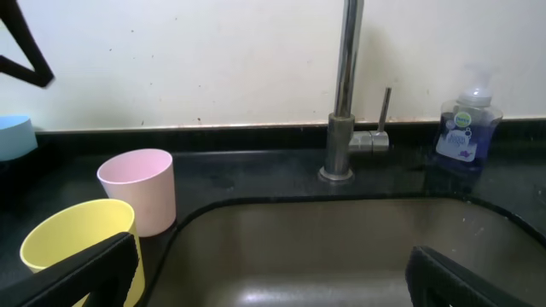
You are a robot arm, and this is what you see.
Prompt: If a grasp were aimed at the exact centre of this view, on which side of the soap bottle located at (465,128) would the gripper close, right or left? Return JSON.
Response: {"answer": "left"}

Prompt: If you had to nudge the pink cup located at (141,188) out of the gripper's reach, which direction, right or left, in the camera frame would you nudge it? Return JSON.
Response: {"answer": "left"}

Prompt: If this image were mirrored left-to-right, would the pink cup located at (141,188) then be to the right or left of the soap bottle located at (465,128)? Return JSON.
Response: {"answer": "right"}

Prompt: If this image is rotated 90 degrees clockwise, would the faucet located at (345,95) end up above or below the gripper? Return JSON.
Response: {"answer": "below"}

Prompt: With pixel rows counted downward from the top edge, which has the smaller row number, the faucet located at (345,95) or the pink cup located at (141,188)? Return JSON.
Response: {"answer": "the faucet"}

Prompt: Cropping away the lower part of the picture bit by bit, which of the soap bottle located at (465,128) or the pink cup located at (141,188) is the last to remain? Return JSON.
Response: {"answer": "the soap bottle"}

